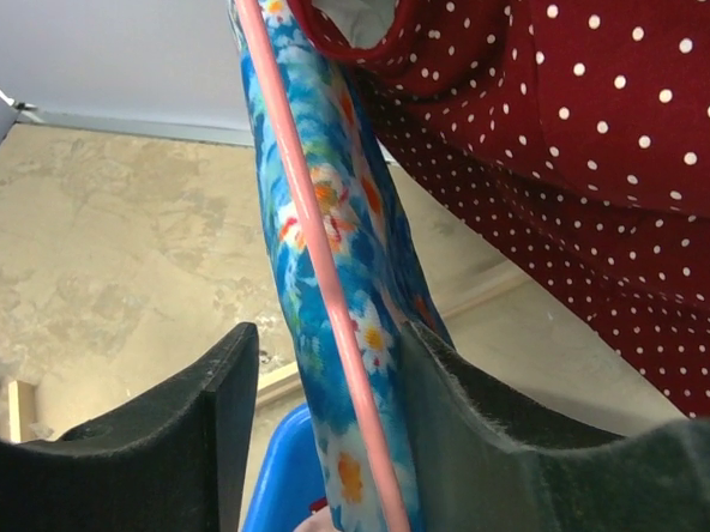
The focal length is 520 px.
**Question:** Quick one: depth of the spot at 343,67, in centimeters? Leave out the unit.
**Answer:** 19.4

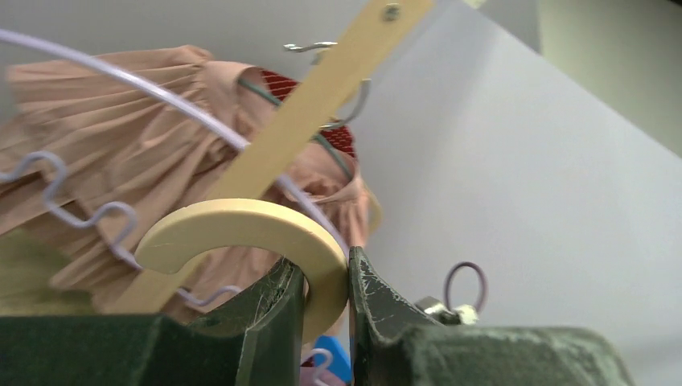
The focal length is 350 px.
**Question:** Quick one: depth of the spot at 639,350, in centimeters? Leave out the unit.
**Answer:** 72.8

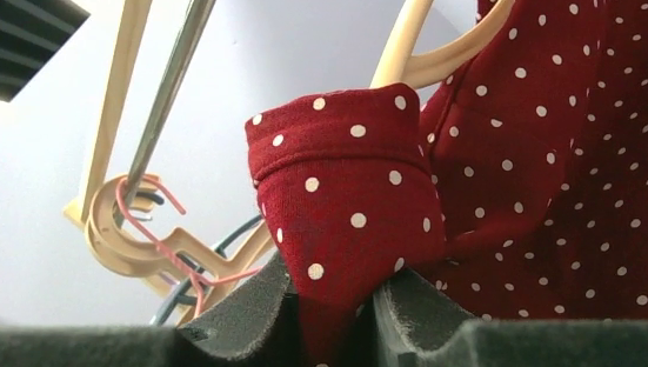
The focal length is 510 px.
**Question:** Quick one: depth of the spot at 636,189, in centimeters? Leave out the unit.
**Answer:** 16.3

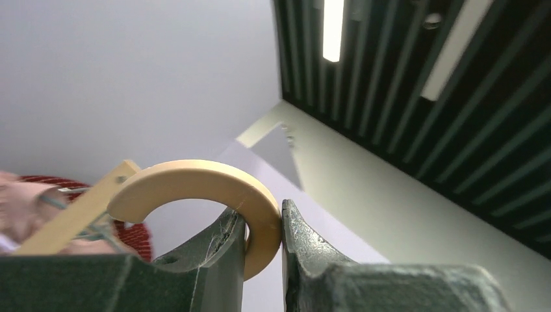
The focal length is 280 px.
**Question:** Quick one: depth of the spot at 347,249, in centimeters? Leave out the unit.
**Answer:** 96.1

